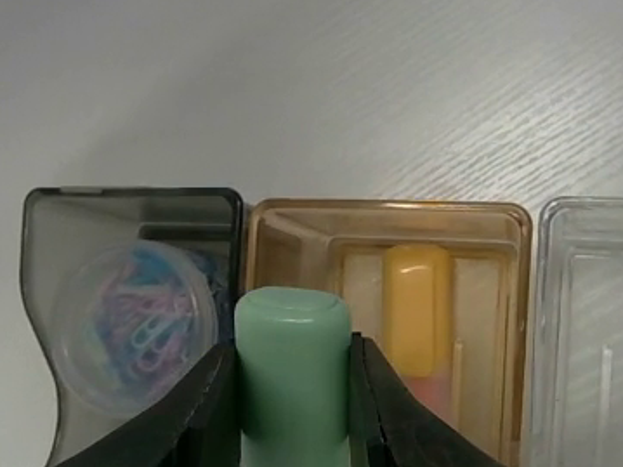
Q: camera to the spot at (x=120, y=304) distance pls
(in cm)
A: Roughly 21.9 cm.
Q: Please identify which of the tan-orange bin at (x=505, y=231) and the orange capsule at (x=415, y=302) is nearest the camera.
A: It looks like the tan-orange bin is nearer.
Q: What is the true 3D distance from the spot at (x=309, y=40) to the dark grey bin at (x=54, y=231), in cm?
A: approx 12.2 cm
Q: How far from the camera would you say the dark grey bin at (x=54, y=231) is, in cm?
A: Around 22.4 cm.
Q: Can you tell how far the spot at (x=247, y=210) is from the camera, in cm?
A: Around 20.5 cm.
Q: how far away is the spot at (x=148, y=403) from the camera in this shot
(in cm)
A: Close to 21.7 cm.
